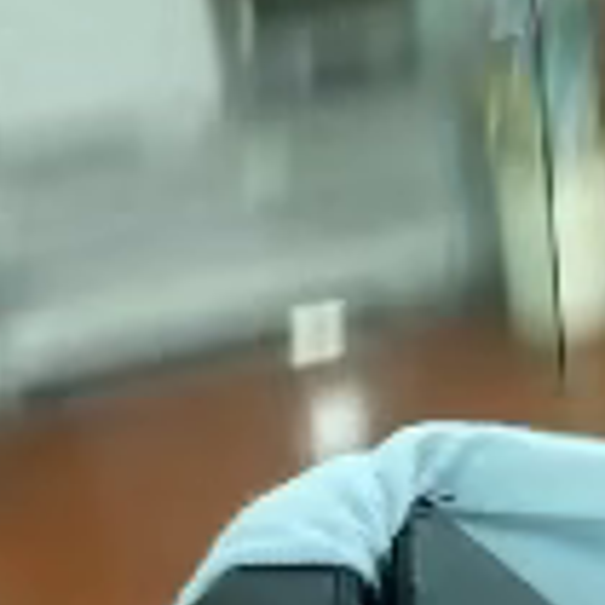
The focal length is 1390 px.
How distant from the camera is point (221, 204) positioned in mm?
2403

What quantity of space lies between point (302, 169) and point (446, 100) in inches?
10.87

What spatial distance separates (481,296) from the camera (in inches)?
100.78

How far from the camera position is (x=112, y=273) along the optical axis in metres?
2.416

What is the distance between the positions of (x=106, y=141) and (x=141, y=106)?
0.081m

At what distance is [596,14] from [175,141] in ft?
2.380

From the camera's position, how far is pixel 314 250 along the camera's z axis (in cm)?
246.9

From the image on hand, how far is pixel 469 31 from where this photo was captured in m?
2.325

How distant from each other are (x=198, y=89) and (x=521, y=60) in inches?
21.09

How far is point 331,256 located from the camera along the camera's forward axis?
248.0 centimetres

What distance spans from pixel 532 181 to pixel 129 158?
68.3 centimetres

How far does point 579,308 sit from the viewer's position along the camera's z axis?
2469mm

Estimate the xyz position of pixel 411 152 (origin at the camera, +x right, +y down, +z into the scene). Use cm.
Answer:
(19.2, -26.3, 242.3)

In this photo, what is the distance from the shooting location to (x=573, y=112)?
230.7 cm

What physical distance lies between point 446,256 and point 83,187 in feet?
2.164

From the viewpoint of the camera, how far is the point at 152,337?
8.112 ft

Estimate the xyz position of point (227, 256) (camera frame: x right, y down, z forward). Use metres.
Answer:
(-0.130, -0.081, 2.446)

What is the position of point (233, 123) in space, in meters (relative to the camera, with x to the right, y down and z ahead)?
(-0.115, -0.300, 2.347)
